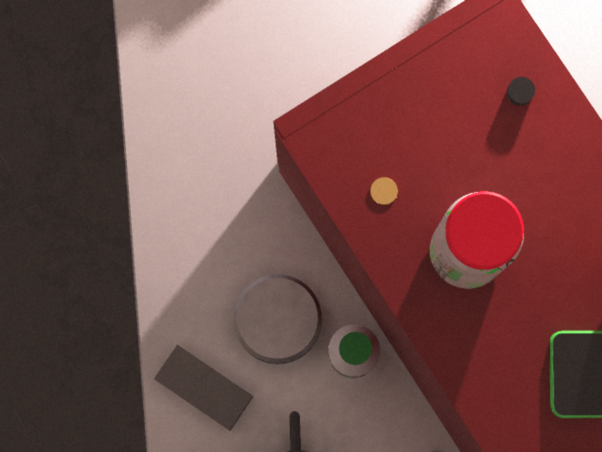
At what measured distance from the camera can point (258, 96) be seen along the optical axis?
1.617m

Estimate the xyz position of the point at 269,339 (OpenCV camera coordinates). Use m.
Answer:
(-0.030, 0.108, 1.550)

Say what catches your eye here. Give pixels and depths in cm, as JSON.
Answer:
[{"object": "can", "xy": [277, 319], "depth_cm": 155.2}, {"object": "cap", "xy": [520, 90], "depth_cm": 139.1}]

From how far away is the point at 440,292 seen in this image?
138.1cm

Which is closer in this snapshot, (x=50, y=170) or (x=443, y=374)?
(x=443, y=374)

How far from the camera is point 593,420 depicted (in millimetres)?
1366

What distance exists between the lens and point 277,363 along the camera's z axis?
5.156 feet

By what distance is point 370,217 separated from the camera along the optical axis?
1.389m

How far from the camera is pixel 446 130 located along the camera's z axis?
4.590ft

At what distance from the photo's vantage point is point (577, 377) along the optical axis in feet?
4.470

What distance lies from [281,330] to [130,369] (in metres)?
0.750

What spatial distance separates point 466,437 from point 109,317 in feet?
3.083

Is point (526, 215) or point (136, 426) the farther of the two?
point (136, 426)

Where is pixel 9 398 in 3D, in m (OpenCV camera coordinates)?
(-0.405, 0.240, 2.256)

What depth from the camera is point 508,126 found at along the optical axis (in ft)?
4.591

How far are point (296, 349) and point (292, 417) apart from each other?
7.0cm

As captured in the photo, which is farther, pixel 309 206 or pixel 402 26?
pixel 402 26

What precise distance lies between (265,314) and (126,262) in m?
0.759
